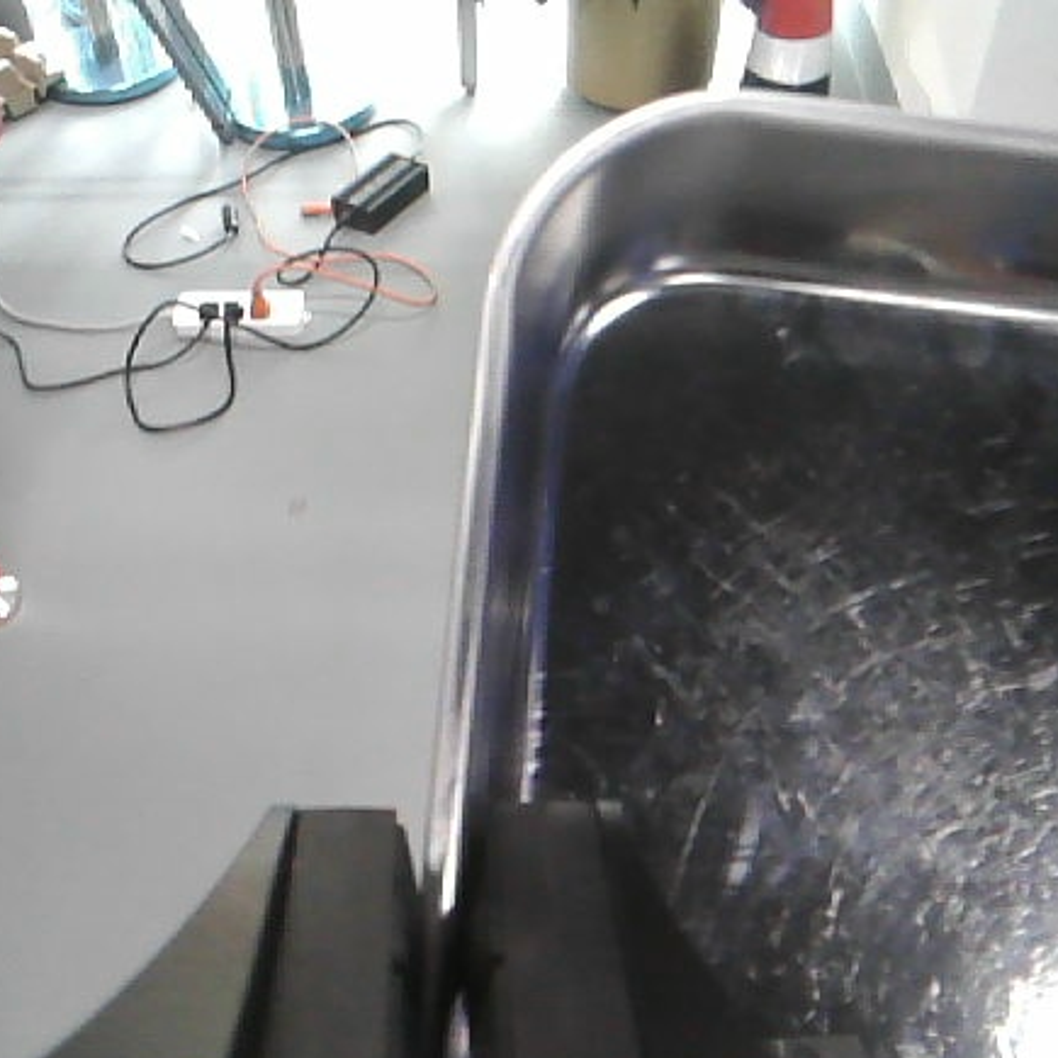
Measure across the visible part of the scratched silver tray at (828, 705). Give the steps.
Real size ≈ 14.3 cm
Edge pixels: (828, 105), (828, 1034)
Size in the image = 1034 − 105 = 929 px
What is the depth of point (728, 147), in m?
0.202
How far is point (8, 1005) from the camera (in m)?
1.213
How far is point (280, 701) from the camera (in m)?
1.440
